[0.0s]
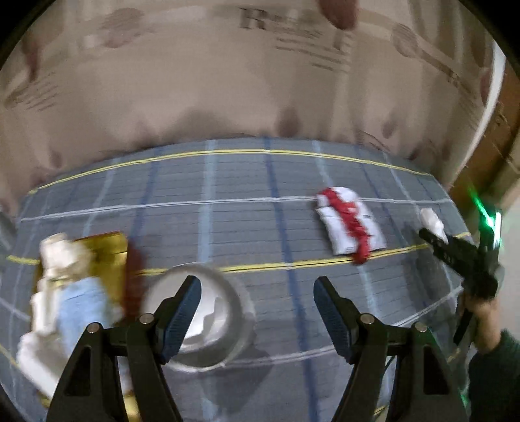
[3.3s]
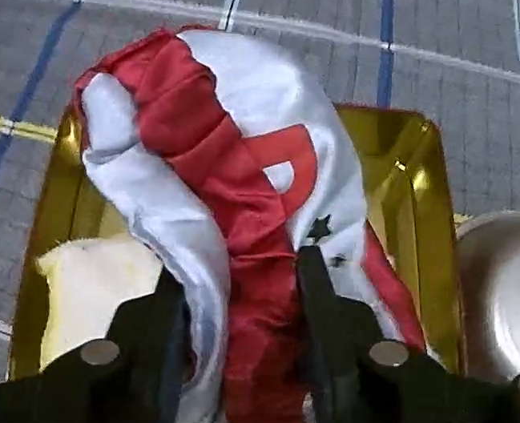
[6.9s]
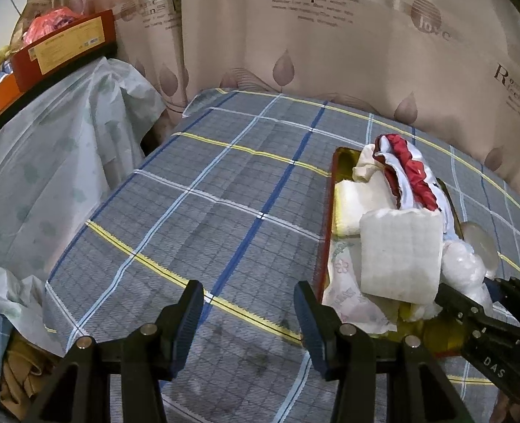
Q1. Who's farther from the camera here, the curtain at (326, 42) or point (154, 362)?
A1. the curtain at (326, 42)

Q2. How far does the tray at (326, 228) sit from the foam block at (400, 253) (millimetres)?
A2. 75 millimetres

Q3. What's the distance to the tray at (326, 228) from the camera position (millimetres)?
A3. 207 millimetres

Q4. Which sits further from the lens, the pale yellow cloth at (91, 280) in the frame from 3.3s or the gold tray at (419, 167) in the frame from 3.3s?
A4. the gold tray

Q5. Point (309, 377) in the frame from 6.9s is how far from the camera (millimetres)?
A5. 154 millimetres

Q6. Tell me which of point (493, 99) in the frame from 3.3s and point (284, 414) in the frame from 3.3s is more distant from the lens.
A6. point (493, 99) in the frame from 3.3s

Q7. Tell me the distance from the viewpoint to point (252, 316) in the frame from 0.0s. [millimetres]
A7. 201 millimetres

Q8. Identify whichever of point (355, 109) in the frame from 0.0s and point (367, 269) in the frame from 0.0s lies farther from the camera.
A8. point (355, 109) in the frame from 0.0s

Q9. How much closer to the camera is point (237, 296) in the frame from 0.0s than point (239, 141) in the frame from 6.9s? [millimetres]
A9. 156 millimetres

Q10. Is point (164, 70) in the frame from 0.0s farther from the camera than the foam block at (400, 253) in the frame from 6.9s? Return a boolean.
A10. true

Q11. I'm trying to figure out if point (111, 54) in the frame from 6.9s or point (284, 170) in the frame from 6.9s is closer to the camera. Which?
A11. point (284, 170) in the frame from 6.9s

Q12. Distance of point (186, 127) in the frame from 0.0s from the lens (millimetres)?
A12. 324 millimetres

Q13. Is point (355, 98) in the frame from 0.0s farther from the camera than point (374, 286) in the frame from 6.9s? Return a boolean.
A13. true

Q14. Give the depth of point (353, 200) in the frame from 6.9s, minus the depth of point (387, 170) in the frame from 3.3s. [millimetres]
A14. -44 millimetres

